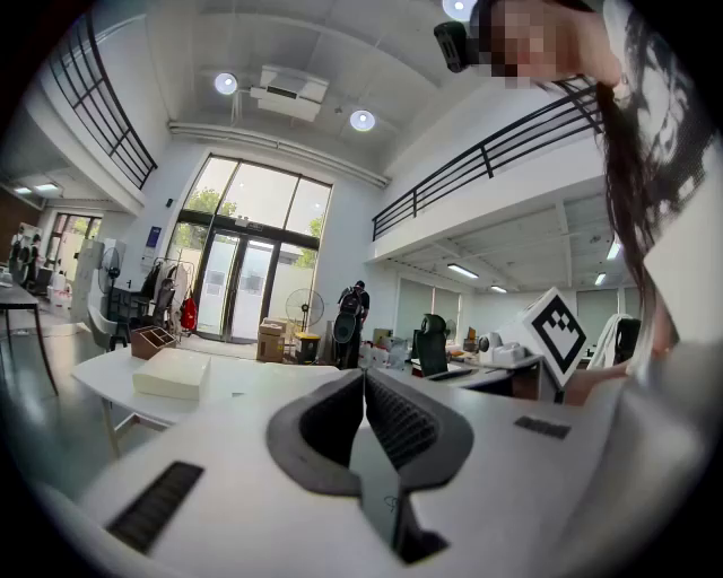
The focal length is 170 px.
### Of pixel <316, 312> and pixel <445, 224>, is the latter farther from the camera?
[A] No
[B] Yes
A

### Please tell me the depth of pixel <458, 178> as seen from the camera.
[A] 2.22 m
[B] 4.14 m
[C] 7.72 m
[D] 1.19 m
A

### For this image, determine the depth of pixel <400, 159>.
[A] 2.50 m
[B] 3.59 m
B

### how far behind pixel <441, 209>, depth-wise, is pixel <320, 309>?
[A] 2.03 m
[B] 0.93 m
[C] 3.00 m
[D] 1.38 m
D

### Give me the depth of pixel <420, 348>.
[A] 1.70 m
[B] 1.16 m
B

### Between pixel <441, 209> and pixel <458, 178>, what's the distance?
[A] 0.30 m
[B] 0.65 m
B

### distance from pixel <320, 309> to pixel <445, 224>?
[A] 1.34 m
[B] 0.61 m
[C] 2.94 m
[D] 0.28 m
C

